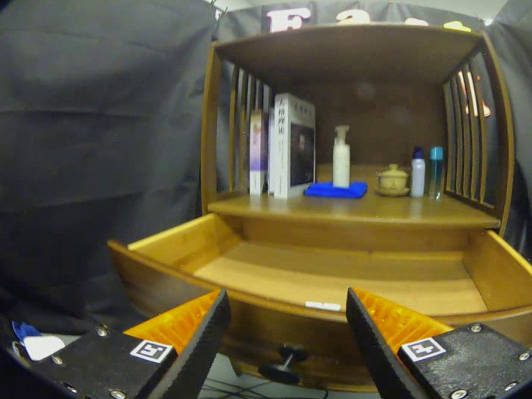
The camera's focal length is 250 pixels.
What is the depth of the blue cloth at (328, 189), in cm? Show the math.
True size ≈ 14.3 cm
Edges: (306, 189), (367, 189)
Apparent size = 367 - 306 = 61 px
Depth = focal length · true size / apparent size = 250 · 14.3 / 61 = 58.6 cm
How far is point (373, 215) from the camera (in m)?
0.371
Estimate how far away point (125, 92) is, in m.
0.771
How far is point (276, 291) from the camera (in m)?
0.338
